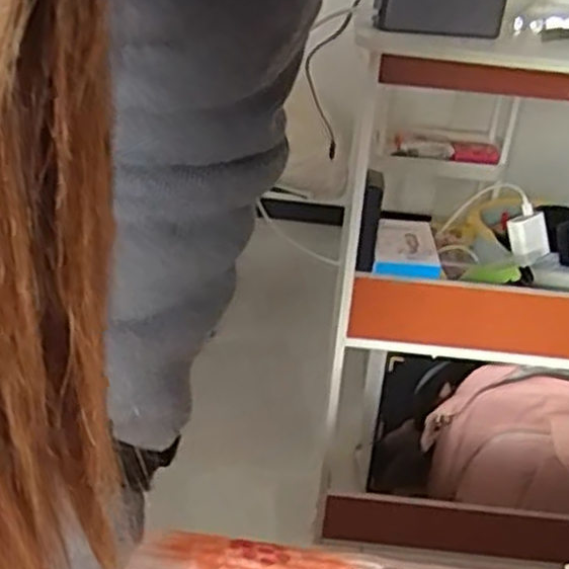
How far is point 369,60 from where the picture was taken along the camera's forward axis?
0.818 metres

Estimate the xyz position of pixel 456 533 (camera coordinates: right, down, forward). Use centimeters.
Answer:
(24.0, 34.8, 109.1)

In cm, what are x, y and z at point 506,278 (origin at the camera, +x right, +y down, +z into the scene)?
(27.6, -0.7, 98.3)

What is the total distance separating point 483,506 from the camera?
3.554 ft

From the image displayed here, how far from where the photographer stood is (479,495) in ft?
3.559

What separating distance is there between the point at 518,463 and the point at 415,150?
84.0 cm

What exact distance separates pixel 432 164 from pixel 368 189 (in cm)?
85.5

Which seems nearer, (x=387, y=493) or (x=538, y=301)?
(x=538, y=301)

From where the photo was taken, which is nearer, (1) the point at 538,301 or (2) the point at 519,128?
(1) the point at 538,301

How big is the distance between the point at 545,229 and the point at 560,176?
0.781 metres

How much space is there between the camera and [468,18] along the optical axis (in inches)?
32.31

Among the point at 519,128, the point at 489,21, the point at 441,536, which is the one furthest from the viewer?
the point at 519,128

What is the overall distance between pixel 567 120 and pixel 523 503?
3.312 ft

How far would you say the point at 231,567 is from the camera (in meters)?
0.611

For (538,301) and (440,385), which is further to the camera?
(440,385)

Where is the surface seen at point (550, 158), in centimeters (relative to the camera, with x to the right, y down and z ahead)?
(60.3, -28.5, 181.2)

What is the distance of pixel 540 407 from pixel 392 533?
270 mm

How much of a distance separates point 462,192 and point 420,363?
875 mm

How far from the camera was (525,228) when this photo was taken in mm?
1103

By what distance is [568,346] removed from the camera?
0.983 m

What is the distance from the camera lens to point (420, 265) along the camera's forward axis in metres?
0.943

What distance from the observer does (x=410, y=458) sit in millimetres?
1143

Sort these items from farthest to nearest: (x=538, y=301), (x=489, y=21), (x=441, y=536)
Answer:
(x=441, y=536), (x=538, y=301), (x=489, y=21)
